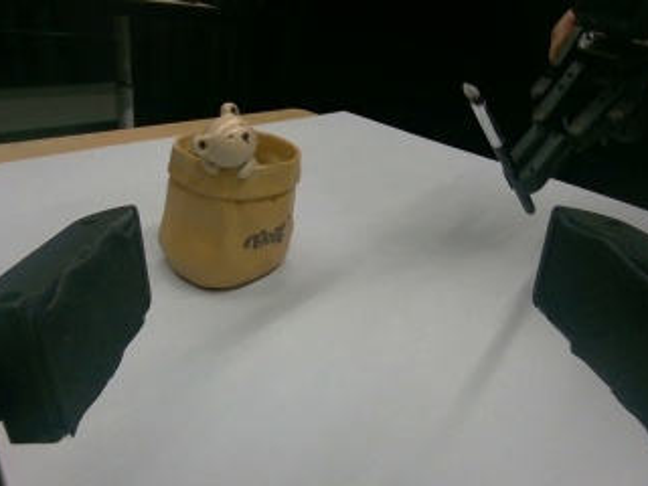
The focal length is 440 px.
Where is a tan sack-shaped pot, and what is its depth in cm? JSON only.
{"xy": [225, 237], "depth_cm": 24.8}
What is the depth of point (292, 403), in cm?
20.2
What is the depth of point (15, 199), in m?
0.325
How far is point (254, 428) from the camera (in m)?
0.188
